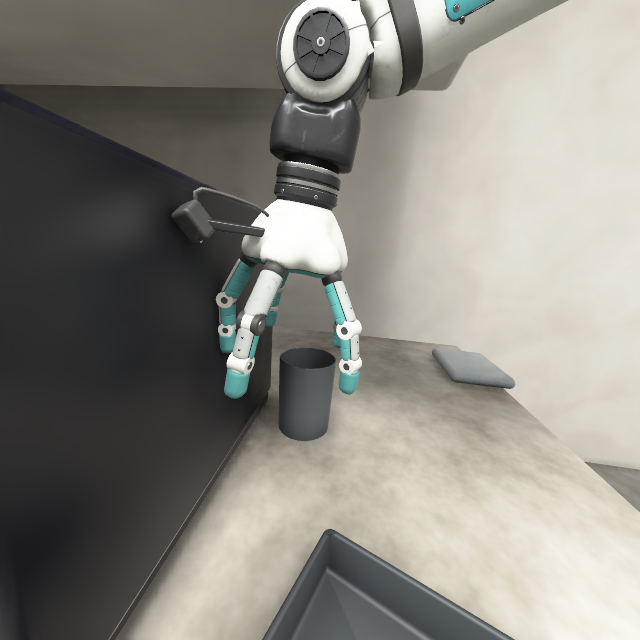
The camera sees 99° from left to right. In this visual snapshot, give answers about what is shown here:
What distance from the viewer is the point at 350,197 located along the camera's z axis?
154.9 centimetres

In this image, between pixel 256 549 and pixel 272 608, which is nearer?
pixel 272 608

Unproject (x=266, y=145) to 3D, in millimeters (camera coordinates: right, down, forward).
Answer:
(-303, -987, 1542)

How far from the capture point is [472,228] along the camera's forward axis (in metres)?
1.508

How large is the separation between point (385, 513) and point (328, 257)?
0.318 meters

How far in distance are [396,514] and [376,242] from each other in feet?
4.756

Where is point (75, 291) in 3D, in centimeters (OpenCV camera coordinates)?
(-12.5, -1.5, 13.9)

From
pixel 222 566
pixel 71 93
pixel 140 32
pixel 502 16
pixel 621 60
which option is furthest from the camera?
pixel 71 93

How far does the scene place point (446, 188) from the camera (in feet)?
4.850

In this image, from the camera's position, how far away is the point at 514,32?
1.291m

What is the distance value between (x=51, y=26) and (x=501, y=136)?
1.785 metres

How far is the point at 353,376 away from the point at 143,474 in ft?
0.595

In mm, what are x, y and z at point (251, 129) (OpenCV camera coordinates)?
(-385, -1071, 1533)

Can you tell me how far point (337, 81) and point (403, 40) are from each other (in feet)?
0.170

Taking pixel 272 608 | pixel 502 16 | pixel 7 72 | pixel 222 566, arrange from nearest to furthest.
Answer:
pixel 502 16
pixel 272 608
pixel 222 566
pixel 7 72

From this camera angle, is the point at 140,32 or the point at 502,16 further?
the point at 140,32

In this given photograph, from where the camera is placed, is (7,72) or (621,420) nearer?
(7,72)

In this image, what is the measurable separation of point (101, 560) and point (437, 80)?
121.3 cm

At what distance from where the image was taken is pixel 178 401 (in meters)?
0.238

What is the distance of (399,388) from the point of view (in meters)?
0.660

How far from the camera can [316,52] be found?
0.191m

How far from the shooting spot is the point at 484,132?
4.586ft

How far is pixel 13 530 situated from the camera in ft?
0.403
